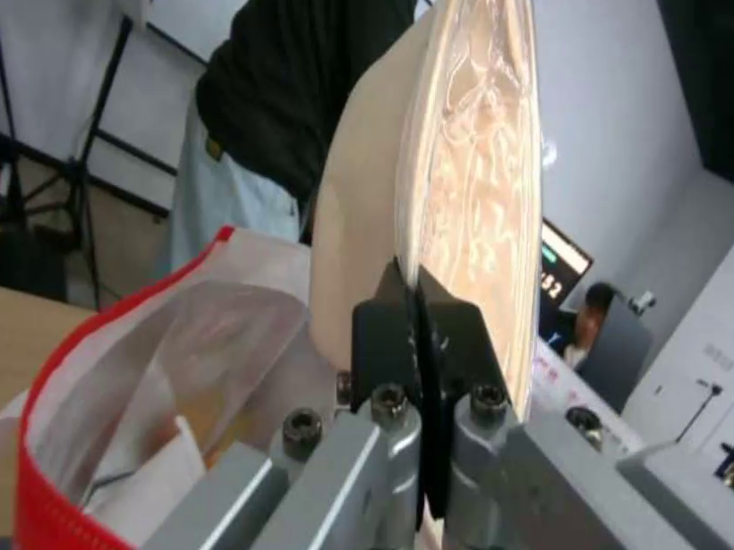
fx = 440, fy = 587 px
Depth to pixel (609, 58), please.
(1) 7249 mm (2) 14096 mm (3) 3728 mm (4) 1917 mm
(3) 3728 mm
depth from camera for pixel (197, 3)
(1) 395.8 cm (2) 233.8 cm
(2) 233.8 cm
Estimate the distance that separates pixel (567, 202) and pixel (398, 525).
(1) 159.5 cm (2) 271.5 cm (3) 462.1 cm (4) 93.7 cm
(3) 462.1 cm
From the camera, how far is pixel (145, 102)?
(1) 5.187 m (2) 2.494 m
(2) 2.494 m
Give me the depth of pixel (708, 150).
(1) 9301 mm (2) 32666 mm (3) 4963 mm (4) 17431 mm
(3) 4963 mm
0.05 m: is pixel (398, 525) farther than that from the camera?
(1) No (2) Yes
(2) Yes
